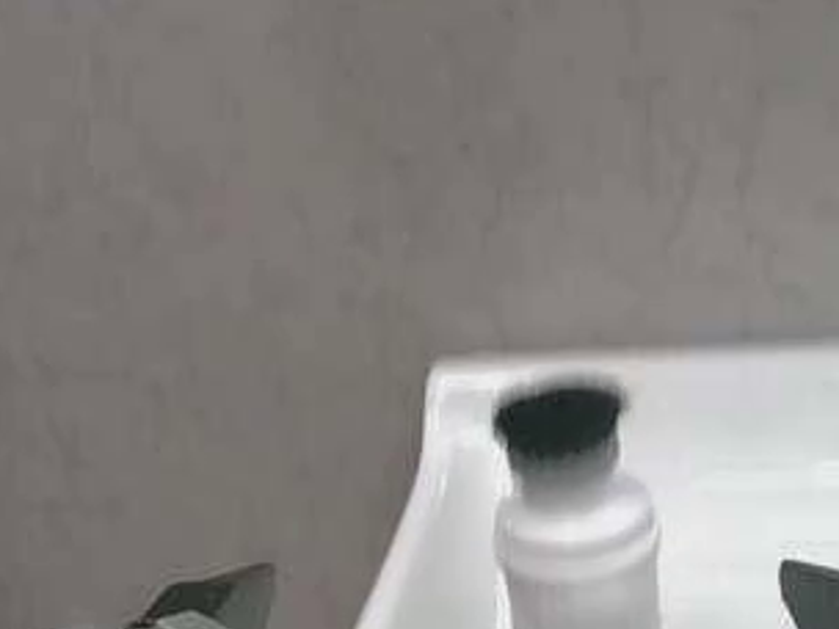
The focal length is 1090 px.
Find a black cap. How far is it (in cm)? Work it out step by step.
Pixel: (558, 423)
Opposite edges: (498, 432), (618, 415)
Apparent size = sqrt((618 - 498)^2 + (432 - 415)^2) = 121 px
Real size ≈ 2.8 cm
Distance from the camera = focal length * real size / apparent size = 1090 * 2.8 / 121 = 25.2 cm
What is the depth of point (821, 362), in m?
0.476
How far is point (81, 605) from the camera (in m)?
0.600
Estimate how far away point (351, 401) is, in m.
0.533
